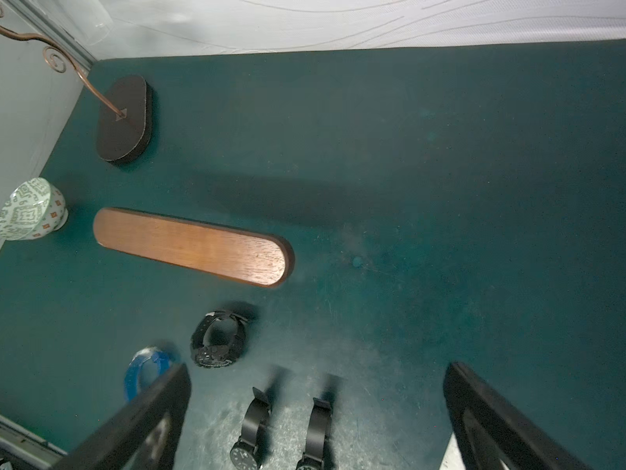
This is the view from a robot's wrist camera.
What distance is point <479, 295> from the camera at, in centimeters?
33.9 centimeters or so.

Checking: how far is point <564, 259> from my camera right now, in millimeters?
That's 329 millimeters.

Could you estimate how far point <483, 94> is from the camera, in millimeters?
Maybe 417 millimeters.

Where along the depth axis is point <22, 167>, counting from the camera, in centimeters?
Close to 60.0 centimeters.

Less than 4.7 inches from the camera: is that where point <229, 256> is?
no

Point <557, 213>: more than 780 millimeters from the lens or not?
no

